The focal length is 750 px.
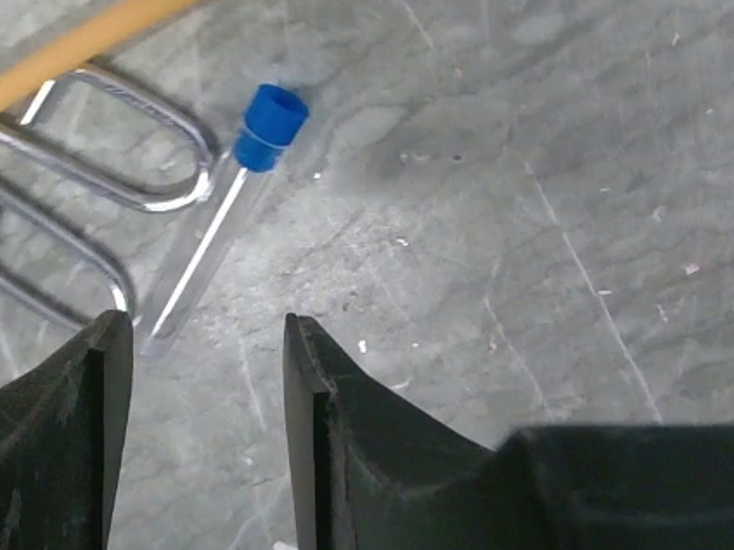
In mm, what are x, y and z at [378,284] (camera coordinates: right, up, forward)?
(2, -2, 189)

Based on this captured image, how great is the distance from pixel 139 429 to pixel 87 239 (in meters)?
0.065

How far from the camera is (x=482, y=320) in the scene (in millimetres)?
190

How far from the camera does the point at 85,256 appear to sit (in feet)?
0.633

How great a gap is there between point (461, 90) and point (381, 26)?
0.022 metres

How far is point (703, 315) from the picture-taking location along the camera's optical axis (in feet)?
0.602

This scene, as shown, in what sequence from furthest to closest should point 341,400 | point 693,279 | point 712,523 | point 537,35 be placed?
point 693,279 > point 537,35 > point 341,400 > point 712,523

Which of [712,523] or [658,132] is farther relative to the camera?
[658,132]

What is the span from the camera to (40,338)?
0.210 metres

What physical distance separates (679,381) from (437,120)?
3.37 inches

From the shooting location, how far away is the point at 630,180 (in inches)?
6.67

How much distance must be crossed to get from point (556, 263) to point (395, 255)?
0.036 m

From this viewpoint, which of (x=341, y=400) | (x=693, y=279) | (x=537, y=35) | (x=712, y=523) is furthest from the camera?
(x=693, y=279)

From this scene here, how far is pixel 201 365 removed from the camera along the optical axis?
0.208m

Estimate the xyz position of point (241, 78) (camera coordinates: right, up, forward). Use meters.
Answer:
(-0.028, 0.045, 0.167)

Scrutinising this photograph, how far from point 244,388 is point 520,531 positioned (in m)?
0.179

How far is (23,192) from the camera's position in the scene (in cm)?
18.7

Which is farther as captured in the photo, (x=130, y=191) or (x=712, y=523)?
(x=130, y=191)

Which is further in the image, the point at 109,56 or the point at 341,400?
the point at 109,56

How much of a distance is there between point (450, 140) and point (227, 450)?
114 mm

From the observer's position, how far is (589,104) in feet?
0.533

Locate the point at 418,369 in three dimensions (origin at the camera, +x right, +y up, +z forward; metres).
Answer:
(0.012, -0.024, 0.199)

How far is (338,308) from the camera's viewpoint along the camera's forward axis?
0.193 m
